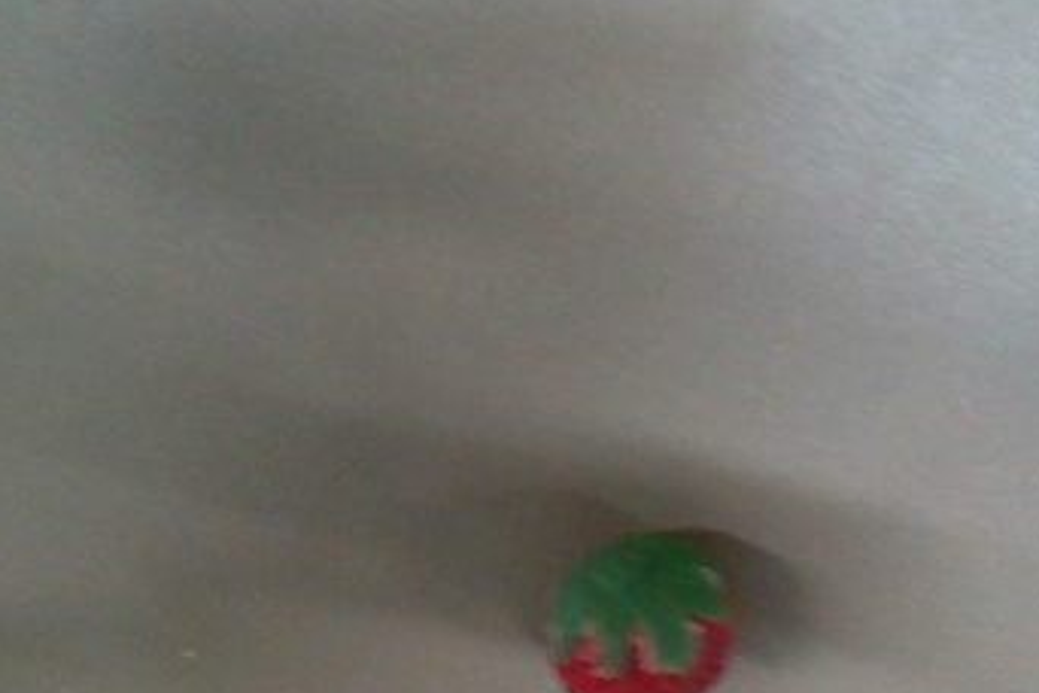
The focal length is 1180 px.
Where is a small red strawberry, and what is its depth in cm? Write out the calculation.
Position in the image: (645, 630)
Opposite edges: (554, 624), (733, 624)
Apparent span = 733 - 554 = 179 px
Real span ~ 2.9 cm
Depth = focal length * real span / apparent span = 1180 * 2.9 / 179 = 19.1 cm
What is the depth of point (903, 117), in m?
0.192
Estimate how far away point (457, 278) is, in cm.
20.2
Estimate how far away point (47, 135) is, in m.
0.198
